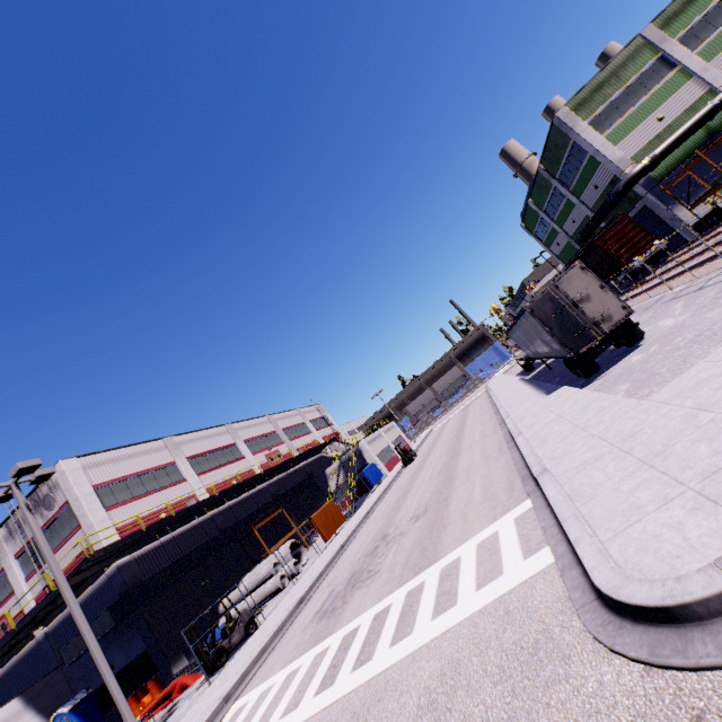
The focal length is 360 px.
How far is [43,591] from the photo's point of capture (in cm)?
2369

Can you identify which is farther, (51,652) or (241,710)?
(51,652)

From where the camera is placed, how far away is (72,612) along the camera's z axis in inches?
461

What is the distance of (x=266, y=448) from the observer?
1634 inches

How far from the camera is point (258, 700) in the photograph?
9.45 m

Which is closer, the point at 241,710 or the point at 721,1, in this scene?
the point at 241,710

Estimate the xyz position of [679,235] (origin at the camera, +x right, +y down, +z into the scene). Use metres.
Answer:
(25.62, -10.11, 29.02)

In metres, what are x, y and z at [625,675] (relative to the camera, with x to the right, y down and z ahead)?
(2.46, 2.92, 3.36)

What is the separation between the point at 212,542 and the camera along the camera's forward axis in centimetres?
2620

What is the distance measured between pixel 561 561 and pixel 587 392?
7.82m

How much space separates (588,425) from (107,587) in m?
27.6

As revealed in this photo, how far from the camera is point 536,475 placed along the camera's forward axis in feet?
27.6

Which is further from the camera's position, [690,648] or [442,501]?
[442,501]

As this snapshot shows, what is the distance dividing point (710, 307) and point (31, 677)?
42056 millimetres

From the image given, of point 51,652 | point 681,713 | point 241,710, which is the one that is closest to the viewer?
point 681,713

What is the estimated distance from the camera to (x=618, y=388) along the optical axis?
11328mm

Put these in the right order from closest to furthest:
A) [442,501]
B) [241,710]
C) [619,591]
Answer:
1. [619,591]
2. [241,710]
3. [442,501]

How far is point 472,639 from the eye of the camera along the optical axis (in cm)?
541

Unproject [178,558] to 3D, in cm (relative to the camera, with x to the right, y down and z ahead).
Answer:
(-1183, 1285, 2344)

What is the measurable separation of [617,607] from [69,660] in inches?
1174

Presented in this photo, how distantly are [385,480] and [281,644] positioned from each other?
82.8 ft

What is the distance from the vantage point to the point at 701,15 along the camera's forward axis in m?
27.6

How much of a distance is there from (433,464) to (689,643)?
71.1ft
